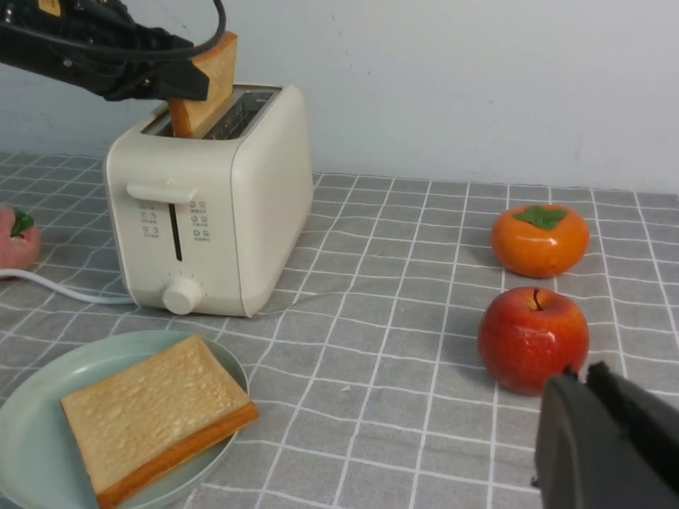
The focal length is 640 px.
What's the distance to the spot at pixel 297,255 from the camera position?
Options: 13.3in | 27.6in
27.6in
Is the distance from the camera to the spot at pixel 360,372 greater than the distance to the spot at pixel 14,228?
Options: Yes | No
No
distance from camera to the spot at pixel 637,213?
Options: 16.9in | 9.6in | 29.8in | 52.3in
29.8in
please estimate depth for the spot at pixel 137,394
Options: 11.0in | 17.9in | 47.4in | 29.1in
17.9in
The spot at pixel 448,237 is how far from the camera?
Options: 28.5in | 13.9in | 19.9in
28.5in
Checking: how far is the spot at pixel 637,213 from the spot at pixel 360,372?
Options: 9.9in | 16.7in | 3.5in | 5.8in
16.7in
